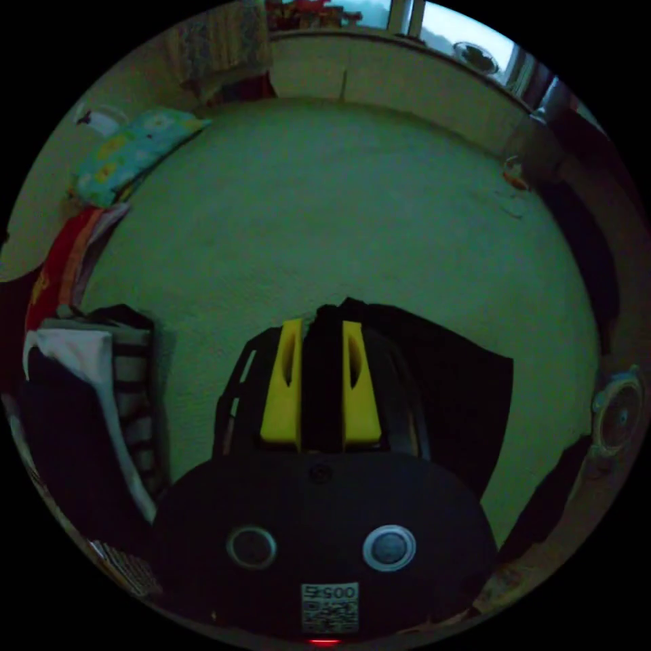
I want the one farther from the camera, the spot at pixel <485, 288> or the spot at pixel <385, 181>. The spot at pixel <385, 181>.
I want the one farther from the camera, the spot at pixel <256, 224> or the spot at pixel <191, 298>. The spot at pixel <256, 224>.
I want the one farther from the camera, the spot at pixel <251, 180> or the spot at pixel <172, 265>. The spot at pixel <251, 180>.
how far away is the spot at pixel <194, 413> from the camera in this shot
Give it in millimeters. About 210 mm.
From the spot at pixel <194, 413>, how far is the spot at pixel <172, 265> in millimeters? About 258 mm.
